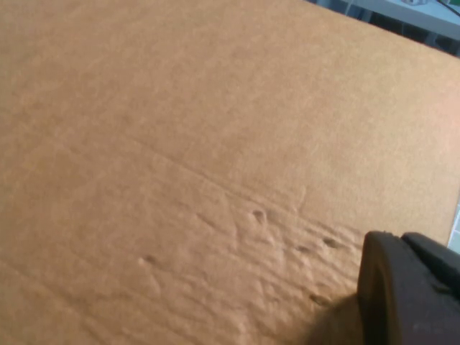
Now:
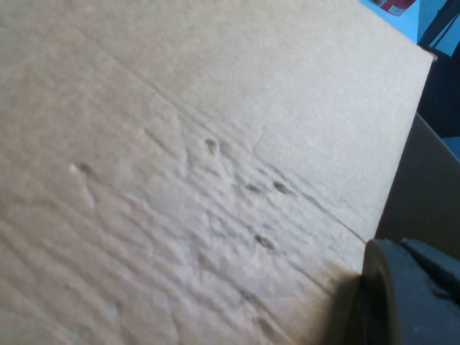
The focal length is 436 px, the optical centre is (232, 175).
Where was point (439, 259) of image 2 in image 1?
on the gripper
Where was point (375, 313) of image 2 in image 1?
on the gripper
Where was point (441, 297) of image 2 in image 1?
on the gripper
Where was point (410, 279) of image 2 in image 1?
on the gripper
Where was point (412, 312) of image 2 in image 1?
on the gripper
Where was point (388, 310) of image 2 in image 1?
on the gripper
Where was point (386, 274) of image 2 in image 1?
on the gripper
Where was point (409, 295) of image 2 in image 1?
on the gripper
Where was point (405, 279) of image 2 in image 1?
on the gripper
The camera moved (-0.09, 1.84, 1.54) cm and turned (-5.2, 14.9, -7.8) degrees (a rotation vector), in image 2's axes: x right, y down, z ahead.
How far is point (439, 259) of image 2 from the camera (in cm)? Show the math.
Same point in image 1: it moves with the camera, so can't triangulate
Depth ≈ 10.1 cm
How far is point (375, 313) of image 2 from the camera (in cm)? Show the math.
Same point in image 1: it moves with the camera, so can't triangulate
Depth ≈ 9.7 cm
